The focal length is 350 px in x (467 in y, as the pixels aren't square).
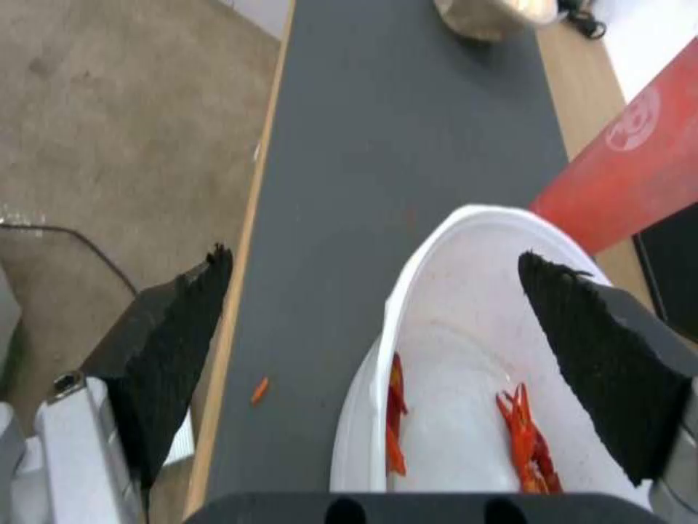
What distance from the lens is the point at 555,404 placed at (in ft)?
0.822

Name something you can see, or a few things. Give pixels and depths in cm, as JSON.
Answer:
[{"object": "small orange scrap", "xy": [259, 389], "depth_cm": 20.3}]

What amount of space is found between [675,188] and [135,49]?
4.441 feet

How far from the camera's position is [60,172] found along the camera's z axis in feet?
2.969

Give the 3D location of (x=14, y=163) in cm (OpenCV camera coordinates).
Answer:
(-83.3, -18.2, 86.8)

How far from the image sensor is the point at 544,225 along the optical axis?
0.217 meters

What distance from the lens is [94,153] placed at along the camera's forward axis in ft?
3.142

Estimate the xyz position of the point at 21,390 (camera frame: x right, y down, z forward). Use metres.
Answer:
(-0.685, 0.203, 0.728)

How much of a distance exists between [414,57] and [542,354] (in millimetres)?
289

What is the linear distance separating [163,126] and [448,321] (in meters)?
1.084

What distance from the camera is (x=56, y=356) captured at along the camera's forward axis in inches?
30.33

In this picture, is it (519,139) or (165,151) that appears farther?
(165,151)

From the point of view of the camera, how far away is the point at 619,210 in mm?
276

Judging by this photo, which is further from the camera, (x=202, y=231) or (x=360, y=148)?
(x=202, y=231)

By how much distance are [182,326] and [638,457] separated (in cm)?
11.2

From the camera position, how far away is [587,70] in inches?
26.38

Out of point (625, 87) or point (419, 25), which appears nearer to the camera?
point (419, 25)

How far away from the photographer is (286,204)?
10.38 inches
